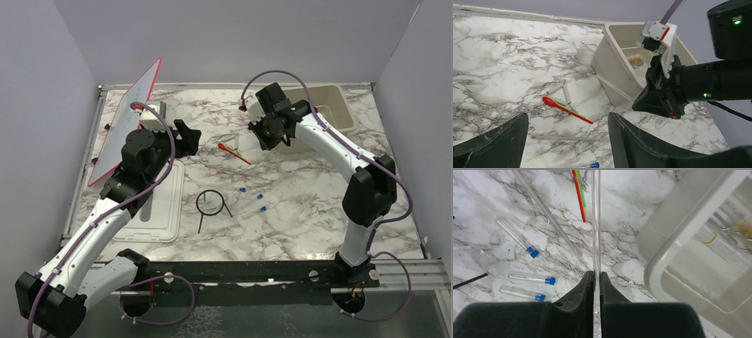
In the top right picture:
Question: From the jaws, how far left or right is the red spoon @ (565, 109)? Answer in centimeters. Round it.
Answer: left by 2

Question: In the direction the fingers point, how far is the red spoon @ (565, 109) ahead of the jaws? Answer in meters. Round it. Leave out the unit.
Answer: 0.19

